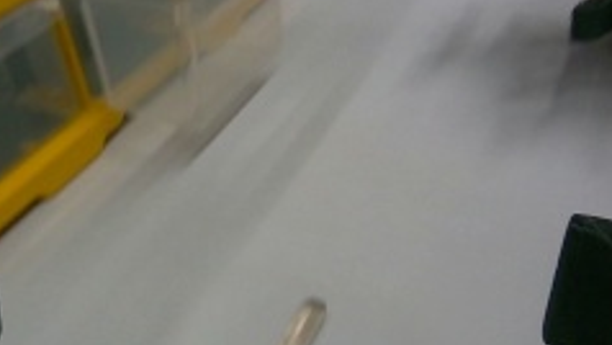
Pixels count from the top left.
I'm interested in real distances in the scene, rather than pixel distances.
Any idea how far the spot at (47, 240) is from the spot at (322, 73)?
approximately 230 millimeters
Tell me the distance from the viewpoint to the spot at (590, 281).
approximately 87 millimeters
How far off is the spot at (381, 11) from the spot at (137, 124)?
approximately 236 millimeters
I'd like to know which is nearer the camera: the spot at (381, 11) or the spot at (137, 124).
the spot at (137, 124)
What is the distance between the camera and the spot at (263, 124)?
approximately 376 millimeters
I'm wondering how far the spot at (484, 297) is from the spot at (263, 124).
approximately 178 millimeters
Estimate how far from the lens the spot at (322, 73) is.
approximately 423 millimeters
